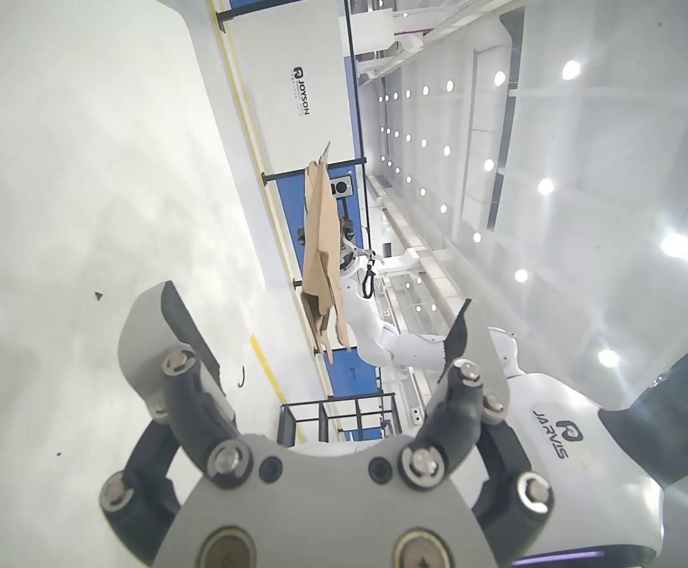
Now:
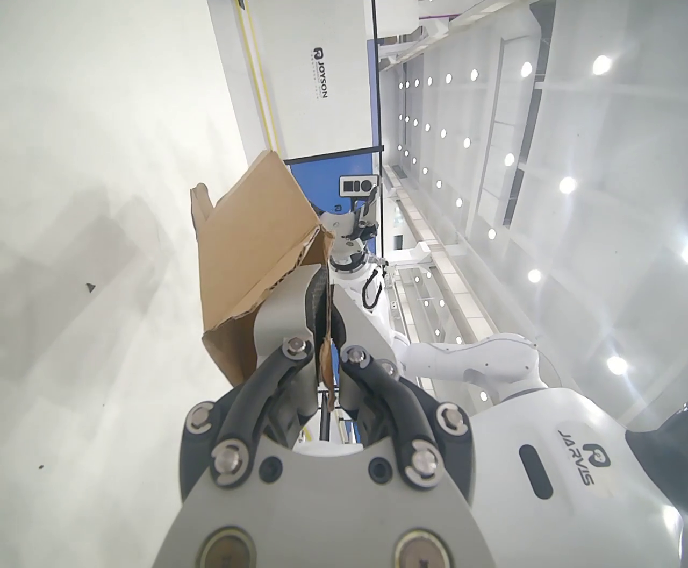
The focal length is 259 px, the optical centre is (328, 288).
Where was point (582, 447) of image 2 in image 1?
[556, 424]
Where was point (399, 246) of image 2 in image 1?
[388, 254]
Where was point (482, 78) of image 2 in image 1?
[458, 89]
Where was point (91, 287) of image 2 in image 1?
[99, 295]
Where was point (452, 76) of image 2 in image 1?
[429, 88]
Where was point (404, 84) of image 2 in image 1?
[383, 97]
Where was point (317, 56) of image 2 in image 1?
[297, 75]
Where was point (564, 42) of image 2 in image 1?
[534, 50]
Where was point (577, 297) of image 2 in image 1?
[563, 293]
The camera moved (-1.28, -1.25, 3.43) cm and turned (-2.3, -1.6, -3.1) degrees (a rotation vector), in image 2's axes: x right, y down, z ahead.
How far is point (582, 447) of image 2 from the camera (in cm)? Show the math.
Match in image 1: (556, 424)
Lens distortion: too large to triangulate
Estimated depth ≈ 31.0 cm
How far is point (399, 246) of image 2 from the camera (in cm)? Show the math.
Match in image 1: (388, 254)
Lens distortion: small
With the camera's turn undone = (388, 254) rotated by (2.3, 1.6, 3.1) degrees = (398, 247)
Parallax in x = 398 - 399 = -1 px, too small to triangulate
Estimated depth ≈ 712.2 cm
